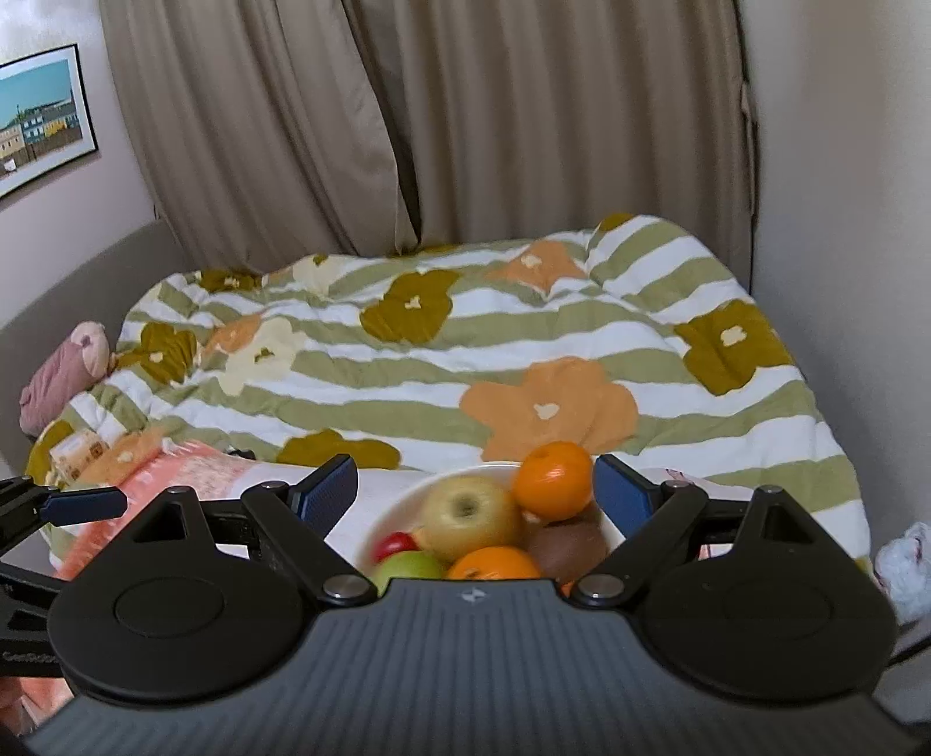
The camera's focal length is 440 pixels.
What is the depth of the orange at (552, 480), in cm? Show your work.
Actual size ~ 5.6 cm
Edge pixels: (552, 442), (552, 523)
Apparent size = 523 - 442 = 81 px
Distance = focal length * actual size / apparent size = 440 * 5.6 / 81 = 30.4 cm
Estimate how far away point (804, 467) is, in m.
0.428
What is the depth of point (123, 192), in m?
1.243
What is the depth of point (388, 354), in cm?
91.2
